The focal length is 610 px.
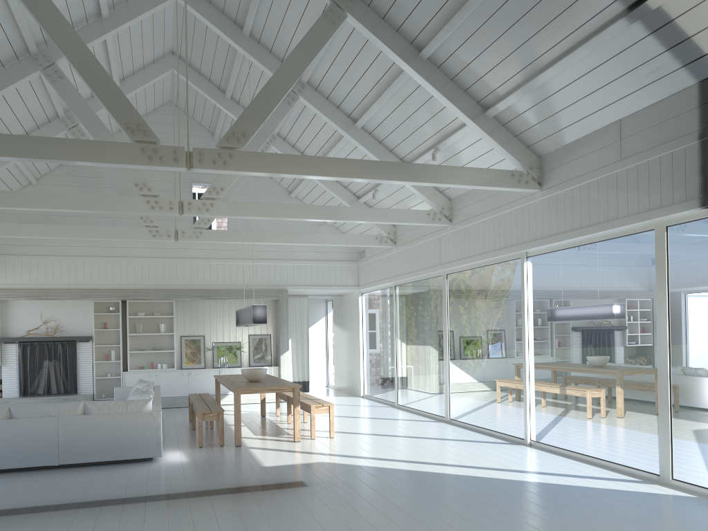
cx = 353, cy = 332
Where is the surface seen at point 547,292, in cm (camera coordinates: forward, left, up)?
(723, -229, 47)

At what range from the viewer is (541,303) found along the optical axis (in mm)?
7353

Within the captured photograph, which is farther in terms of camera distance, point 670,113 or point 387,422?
point 387,422

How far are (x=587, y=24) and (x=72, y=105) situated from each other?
614 cm

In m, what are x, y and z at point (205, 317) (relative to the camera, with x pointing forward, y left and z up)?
(13.08, 3.18, 0.33)

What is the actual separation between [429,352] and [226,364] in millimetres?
4763

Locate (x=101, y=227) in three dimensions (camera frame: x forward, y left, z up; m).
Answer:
(10.00, 4.14, 1.73)

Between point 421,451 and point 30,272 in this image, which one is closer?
point 421,451

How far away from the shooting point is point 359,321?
542 inches

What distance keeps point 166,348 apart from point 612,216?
31.6ft

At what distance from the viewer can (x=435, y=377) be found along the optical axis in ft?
33.2

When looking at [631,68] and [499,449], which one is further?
[499,449]

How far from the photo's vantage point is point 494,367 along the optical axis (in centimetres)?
831

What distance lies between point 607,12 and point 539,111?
1.53 meters

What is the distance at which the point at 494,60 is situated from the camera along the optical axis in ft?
20.4

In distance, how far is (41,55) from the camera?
7.66 metres

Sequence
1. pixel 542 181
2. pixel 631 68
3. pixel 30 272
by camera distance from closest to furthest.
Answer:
1. pixel 631 68
2. pixel 542 181
3. pixel 30 272

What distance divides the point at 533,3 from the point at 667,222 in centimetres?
227

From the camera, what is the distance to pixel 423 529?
4.42 meters

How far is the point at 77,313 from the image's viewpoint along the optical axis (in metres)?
12.1

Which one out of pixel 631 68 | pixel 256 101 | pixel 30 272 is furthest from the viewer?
pixel 30 272

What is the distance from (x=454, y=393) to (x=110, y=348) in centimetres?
728

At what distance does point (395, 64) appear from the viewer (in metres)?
7.21
